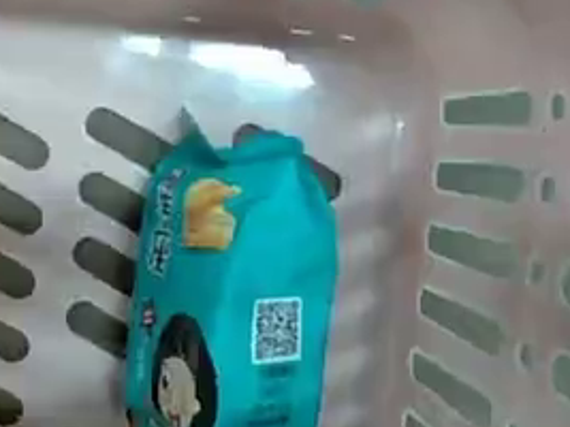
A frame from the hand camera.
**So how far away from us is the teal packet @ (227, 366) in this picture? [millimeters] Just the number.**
186

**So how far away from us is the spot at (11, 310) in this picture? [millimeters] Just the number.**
226

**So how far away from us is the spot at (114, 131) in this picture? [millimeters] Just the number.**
225

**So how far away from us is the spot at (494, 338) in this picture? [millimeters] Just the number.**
186

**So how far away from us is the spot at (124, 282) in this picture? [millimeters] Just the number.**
230

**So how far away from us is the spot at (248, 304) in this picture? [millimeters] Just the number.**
186

